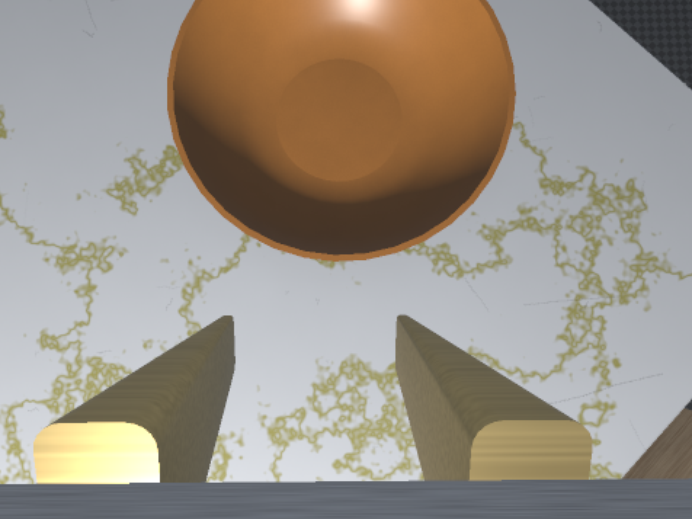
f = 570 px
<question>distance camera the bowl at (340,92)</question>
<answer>31.6 centimeters</answer>
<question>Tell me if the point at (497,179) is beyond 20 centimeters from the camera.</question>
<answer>yep</answer>
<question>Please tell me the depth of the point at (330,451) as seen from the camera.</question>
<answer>30.2 centimeters</answer>
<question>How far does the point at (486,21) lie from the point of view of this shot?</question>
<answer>27.7 centimeters</answer>
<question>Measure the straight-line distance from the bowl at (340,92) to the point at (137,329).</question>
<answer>17.0 centimeters</answer>
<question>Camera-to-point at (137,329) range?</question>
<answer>30.4 centimeters</answer>
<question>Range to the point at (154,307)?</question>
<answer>30.6 centimeters</answer>
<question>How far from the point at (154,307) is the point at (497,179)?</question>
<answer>20.0 centimeters</answer>
